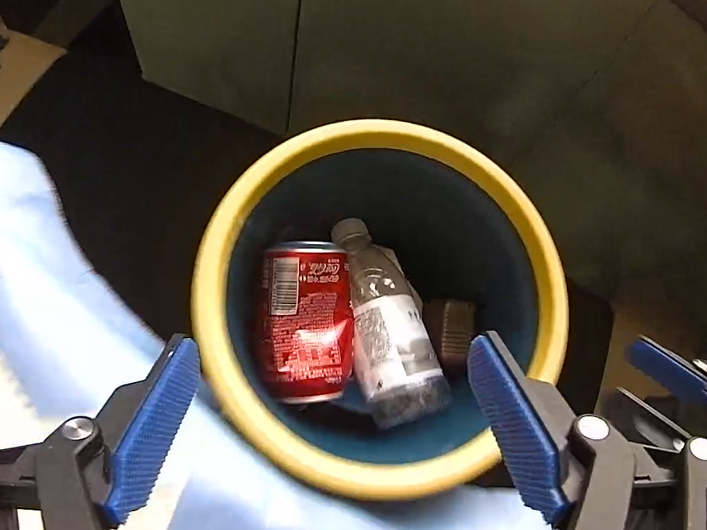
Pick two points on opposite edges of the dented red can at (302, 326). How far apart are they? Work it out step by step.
Actual span ≈ 11.7 cm
Endpoints: (302, 242), (302, 404)
Apparent span = 404 - 242 = 162 px
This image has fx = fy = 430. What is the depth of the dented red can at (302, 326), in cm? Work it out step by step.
Depth = focal length · actual span / apparent span = 430 · 11.7 / 162 = 31.1 cm
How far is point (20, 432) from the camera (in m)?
0.148
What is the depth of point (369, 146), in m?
0.290
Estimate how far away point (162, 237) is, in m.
0.868
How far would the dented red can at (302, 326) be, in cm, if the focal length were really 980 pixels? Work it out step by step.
Depth = focal length · actual span / apparent span = 980 · 11.7 / 162 = 70.8 cm
